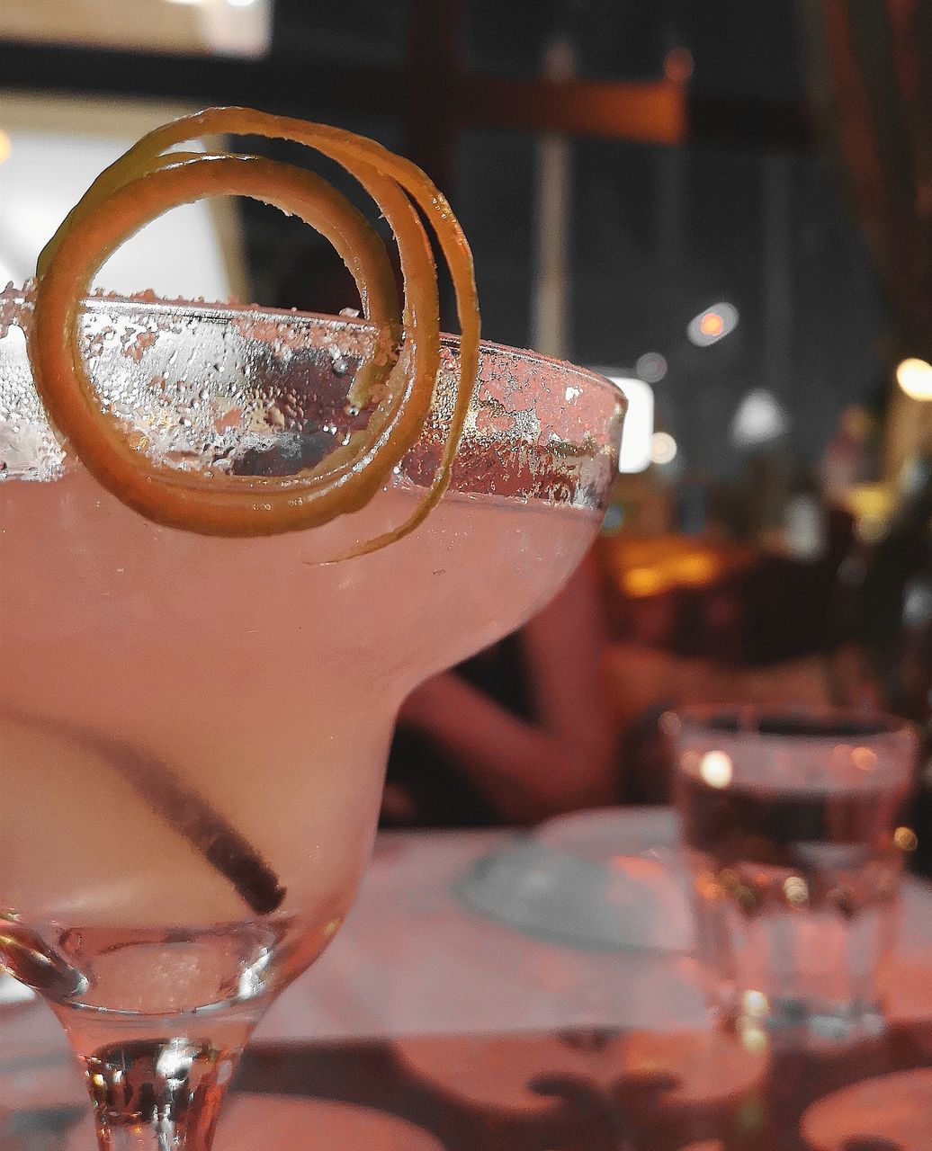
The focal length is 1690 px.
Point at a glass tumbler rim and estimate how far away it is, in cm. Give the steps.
Pixel: (787, 724)
Edge pixels: (662, 722), (914, 727)
Size in the image = √((914 - 662)² + (727 - 722)²) = 252 px
Real size ≈ 8.8 cm
Depth = focal length × real size / size in the image = 1690 × 8.8 / 252 = 59.0 cm
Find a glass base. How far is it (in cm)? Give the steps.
Pixel: (801, 1019)
Edge pixels: (717, 1014), (885, 1023)
Size in the image = √((885 - 717)² + (1023 - 1014)²) = 168 px
Real size ≈ 5.0 cm
Depth = focal length × real size / size in the image = 1690 × 5.0 / 168 = 50.3 cm
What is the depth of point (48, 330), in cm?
34.0
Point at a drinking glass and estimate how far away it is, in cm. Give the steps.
Pixel: (793, 860)
Edge pixels: (784, 712), (803, 1032)
Size in the image = √((803 - 784)² + (1032 - 712)²) = 321 px
Real size ≈ 10.5 cm
Depth = focal length × real size / size in the image = 1690 × 10.5 / 321 = 55.3 cm
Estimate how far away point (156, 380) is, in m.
0.345
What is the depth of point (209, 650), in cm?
36.6
